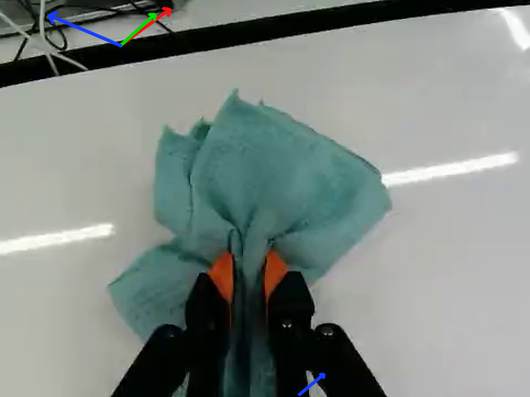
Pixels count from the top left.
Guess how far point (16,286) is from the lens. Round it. about 19 cm
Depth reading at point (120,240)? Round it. about 21 cm
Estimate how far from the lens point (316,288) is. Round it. about 21 cm
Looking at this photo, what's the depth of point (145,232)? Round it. about 22 cm
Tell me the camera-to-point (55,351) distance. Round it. about 18 cm
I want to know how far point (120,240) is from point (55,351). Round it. about 9 cm
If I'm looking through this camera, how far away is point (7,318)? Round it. about 18 cm
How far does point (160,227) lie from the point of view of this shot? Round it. about 22 cm
